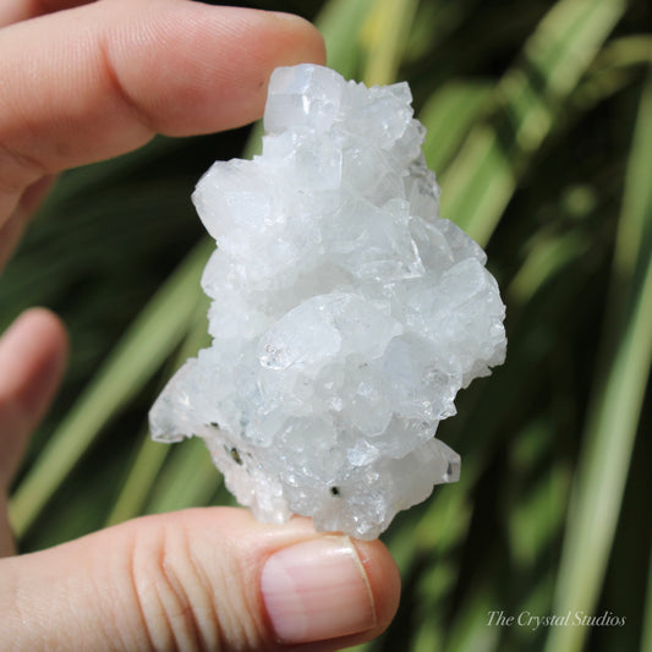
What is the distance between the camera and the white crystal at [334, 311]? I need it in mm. It's 122 millimeters away.
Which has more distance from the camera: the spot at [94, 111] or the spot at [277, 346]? The farther one is the spot at [94, 111].
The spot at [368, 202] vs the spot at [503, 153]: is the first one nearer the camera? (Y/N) Y
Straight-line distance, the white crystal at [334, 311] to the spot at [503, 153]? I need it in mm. ~68 millimeters
